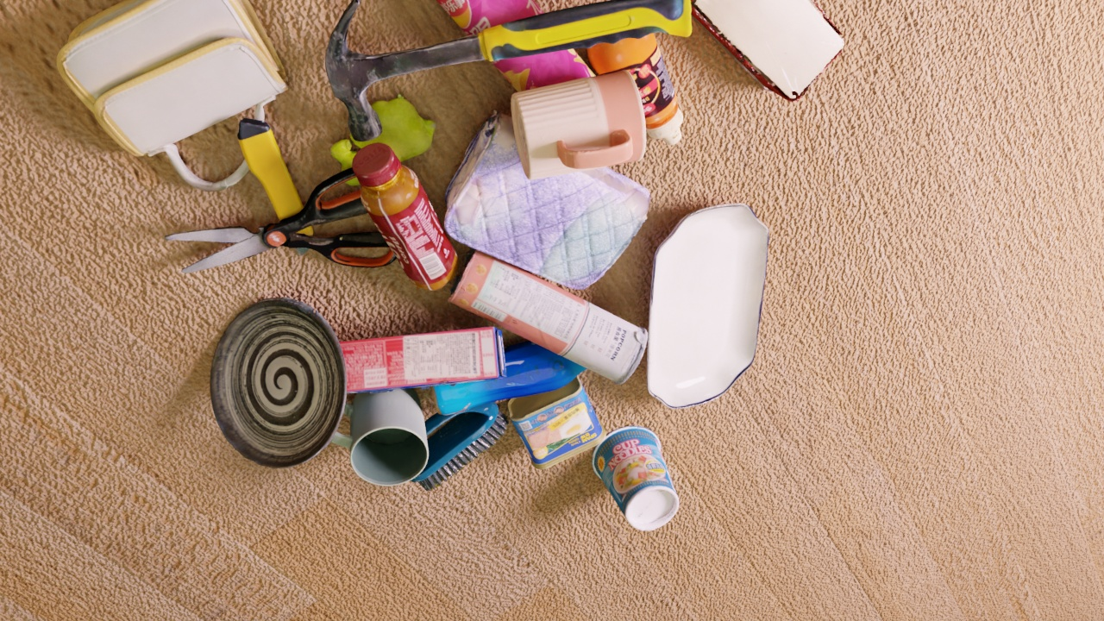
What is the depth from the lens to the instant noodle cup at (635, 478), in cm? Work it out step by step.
Opposite edges: (612, 432), (669, 521)
Physical size parallel to the image plane ≈ 13.7 cm
Apparent size = √((669 − 612)² + (521 − 432)²) = 106 px
Focal length ≈ 790 px
Depth = focal length × physical size ÷ apparent size = 790 × 13.7 ÷ 106 = 102.1 cm
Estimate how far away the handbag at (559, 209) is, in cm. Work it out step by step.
Opposite edges: (459, 165), (624, 249)
Physical size parallel to the image plane ≈ 19.4 cm
Apparent size = √((624 − 459)² + (249 − 165)²) = 185 px
Depth = focal length × physical size ÷ apparent size = 790 × 19.4 ÷ 185 = 82.8 cm
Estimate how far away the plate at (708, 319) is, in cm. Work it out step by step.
Opposite edges: (714, 206), (697, 404)
Physical size parallel to the image plane ≈ 23.7 cm
Apparent size = √((714 − 697)² + (404 − 206)²) = 199 px
Depth = focal length × physical size ÷ apparent size = 790 × 23.7 ÷ 199 = 94.1 cm
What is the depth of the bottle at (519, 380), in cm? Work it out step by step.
Opposite edges: (437, 401), (584, 367)
Physical size parallel to the image plane ≈ 17.7 cm
Apparent size = √((584 − 437)² + (401 − 367)²) = 151 px
Depth = focal length × physical size ÷ apparent size = 790 × 17.7 ÷ 151 = 92.6 cm
